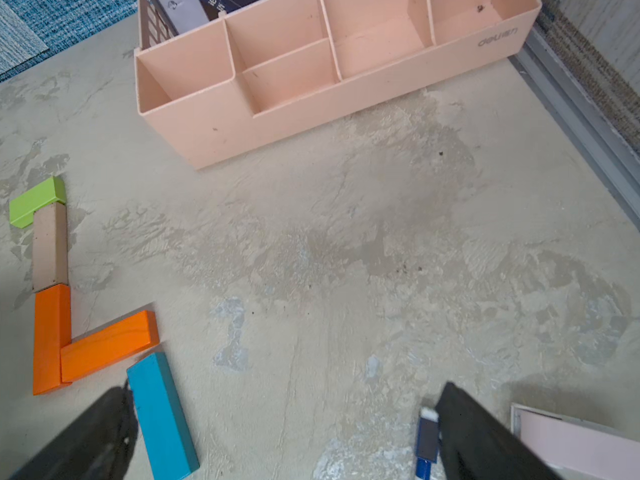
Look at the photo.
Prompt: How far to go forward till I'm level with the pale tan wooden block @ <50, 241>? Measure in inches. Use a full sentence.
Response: Projected onto the approach axis, the distance from the fingertips to the pale tan wooden block @ <50, 241> comes to 10in.

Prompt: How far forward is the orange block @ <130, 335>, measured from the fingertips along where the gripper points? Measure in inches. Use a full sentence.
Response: Only counting the approach direction, the orange block @ <130, 335> is forward of the fingertip plane by 6in.

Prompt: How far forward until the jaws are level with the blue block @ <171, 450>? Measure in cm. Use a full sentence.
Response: Only counting the approach direction, the blue block @ <171, 450> is forward of the fingertip plane by 9cm.

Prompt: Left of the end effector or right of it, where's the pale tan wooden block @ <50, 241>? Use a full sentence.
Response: The lateral correction needed for the pale tan wooden block @ <50, 241> is to the left.

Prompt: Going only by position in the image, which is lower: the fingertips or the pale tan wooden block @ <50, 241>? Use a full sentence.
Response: In the image, the fingertips appear lower than the pale tan wooden block @ <50, 241>.

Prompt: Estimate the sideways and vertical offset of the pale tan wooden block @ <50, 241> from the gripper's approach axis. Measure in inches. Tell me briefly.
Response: You'd move 10in to the left and 3in down.

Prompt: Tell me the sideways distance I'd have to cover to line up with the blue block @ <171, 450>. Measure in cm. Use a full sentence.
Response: Centering the tool tip on the blue block @ <171, 450> calls for a sideways translation of 9cm to the left.

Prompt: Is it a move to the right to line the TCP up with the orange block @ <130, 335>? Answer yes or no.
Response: no

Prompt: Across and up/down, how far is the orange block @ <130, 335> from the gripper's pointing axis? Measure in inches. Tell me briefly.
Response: Move 5in to the left and 5in down.

